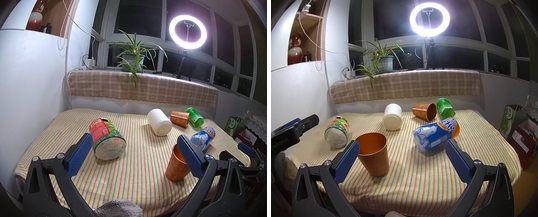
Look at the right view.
- the white cup at column 392, row 119 camera range: 341 millimeters.
- the white cup at column 392, row 119 grasp width: 66 millimeters.
- which farther the table at column 421, row 175 vs the green bottle at column 445, row 108: The green bottle.
